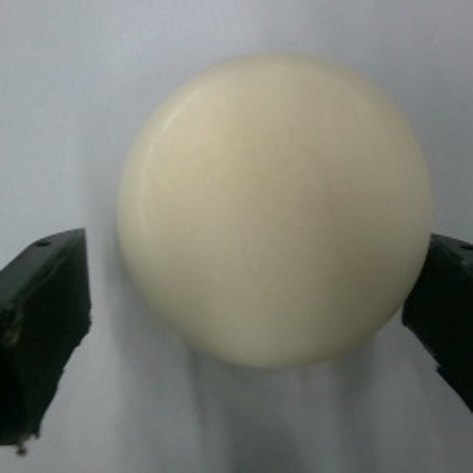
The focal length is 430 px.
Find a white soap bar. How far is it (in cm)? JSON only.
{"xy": [276, 202], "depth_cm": 8.2}
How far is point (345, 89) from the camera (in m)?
0.083
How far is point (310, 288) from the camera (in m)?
0.083
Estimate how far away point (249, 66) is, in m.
0.085
